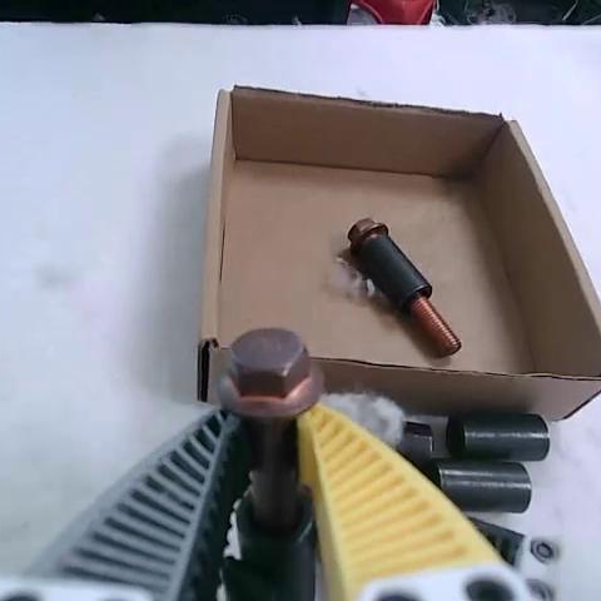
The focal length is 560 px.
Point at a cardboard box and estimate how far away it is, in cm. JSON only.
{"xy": [304, 165], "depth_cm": 32.6}
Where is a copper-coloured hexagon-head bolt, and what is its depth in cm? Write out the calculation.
Position in the image: (387, 266)
Endpoints: (356, 223), (454, 353)
Size in the image = sqrt((454 - 356)^2 + (353 - 223)^2) = 163 px
Actual size: about 8.0 cm
Distance from the camera = focal length * actual size / size in the image = 560 * 8.0 / 163 = 27.5 cm
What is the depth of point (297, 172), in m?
0.321
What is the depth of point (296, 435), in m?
0.119
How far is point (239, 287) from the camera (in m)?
0.263
